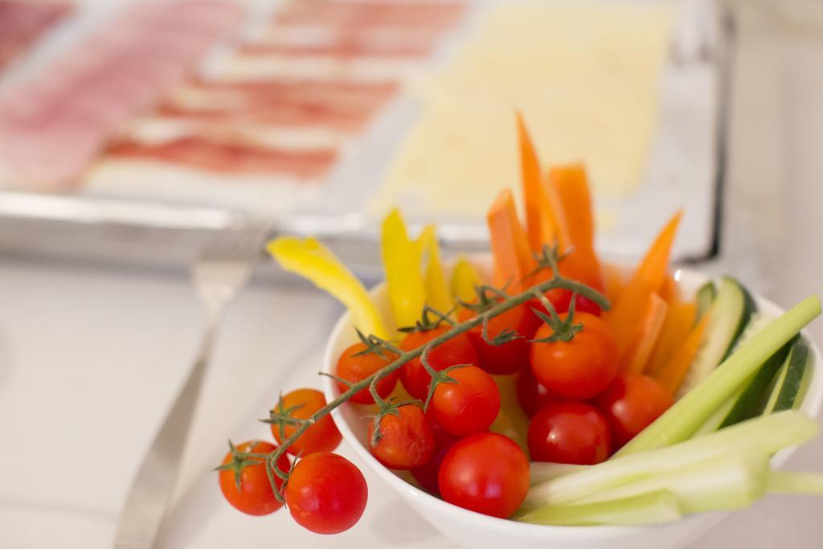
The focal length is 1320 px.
Query: Does the red cherry tomato at (576, 359) surpass 7 cm in width? Write 1 for yes and 0 for no.
Result: 0
Query: Would you say the green cucumber slice at (720, 330) or the celery stick at (678, 457) is farther from the camera?
Result: The green cucumber slice, it's more distant.
Query: How wide must the gripper open to fit around the orange carrot stick at (642, 287) in centimeters?
Result: Around 1.0 cm across.
Query: Looking at the sliced yellow bell pepper at (329, 278), how wide is it in centimeters?
Result: About 1.1 cm, judging by the image.
Query: Work out how far the sliced yellow bell pepper at (329, 278) is from the camera's viewpoint. (Unit: centimeters)
Result: 45.2 cm.
